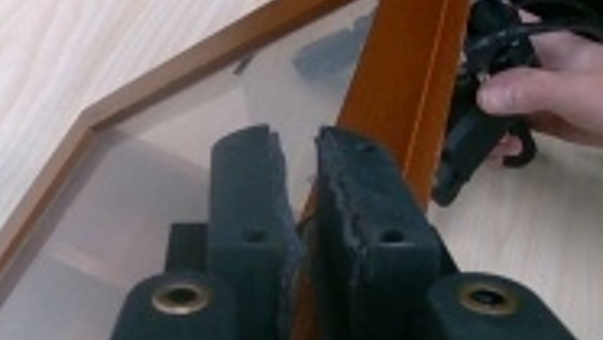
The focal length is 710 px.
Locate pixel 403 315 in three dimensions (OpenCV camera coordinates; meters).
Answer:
(0.011, 0.016, 0.080)

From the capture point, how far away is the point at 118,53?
415 millimetres

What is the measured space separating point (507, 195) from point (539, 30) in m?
0.136

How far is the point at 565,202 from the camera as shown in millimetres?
459

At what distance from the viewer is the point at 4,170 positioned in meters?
0.346

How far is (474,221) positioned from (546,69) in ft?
0.349

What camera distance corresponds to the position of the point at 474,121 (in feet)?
1.175

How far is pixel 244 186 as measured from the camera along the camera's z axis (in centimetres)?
9.1

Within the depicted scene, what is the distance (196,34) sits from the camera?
1.464ft

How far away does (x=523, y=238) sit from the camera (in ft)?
1.412

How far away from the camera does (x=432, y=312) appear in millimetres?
74

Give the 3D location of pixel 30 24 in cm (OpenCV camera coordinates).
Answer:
(-16.3, -8.8, 40.7)

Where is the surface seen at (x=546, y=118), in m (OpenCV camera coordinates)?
(0.139, -0.030, 0.418)

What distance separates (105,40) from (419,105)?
32.1cm

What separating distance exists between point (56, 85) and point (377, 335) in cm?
34.6

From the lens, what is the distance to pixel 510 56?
1.158ft
